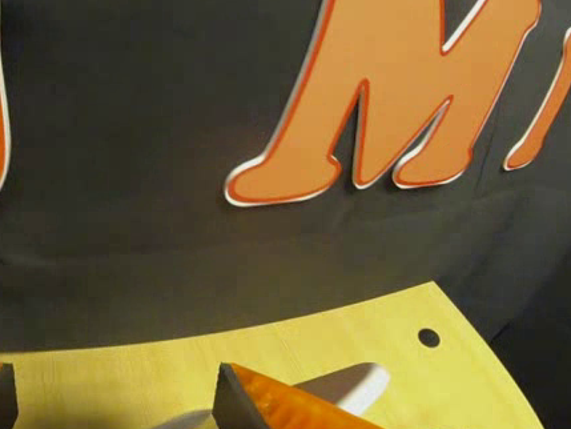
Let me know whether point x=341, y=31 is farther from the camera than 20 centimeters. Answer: Yes
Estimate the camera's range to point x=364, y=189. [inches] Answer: Approximately 19.0 inches
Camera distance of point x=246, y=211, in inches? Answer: Approximately 16.3 inches
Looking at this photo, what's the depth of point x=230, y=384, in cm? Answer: Approximately 13.8 centimeters
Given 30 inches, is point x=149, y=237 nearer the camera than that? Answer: Yes
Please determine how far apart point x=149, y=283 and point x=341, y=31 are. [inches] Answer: Approximately 13.8 inches
